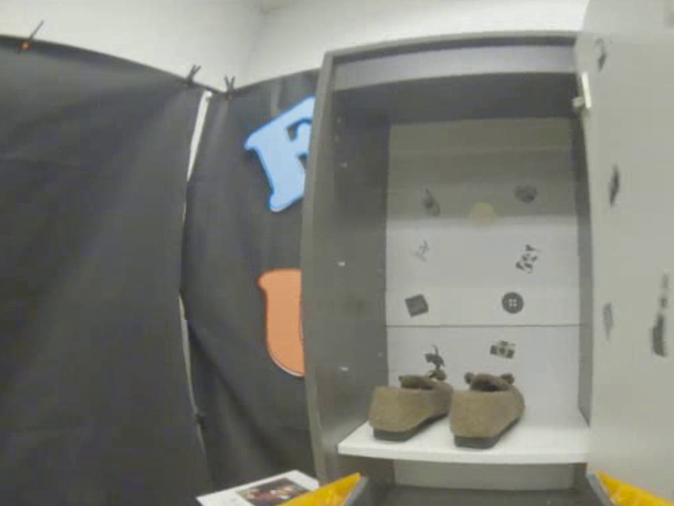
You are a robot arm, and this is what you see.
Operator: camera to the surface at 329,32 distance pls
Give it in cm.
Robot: Approximately 138.4 cm.
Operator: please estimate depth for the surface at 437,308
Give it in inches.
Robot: It's about 29.0 in away.
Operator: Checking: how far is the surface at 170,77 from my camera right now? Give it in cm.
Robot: Looks like 115.8 cm.
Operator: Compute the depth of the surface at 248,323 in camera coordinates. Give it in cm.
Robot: 111.3 cm.
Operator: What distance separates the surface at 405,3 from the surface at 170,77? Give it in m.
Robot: 0.844 m or so.
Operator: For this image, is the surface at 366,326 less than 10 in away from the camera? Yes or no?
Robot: no
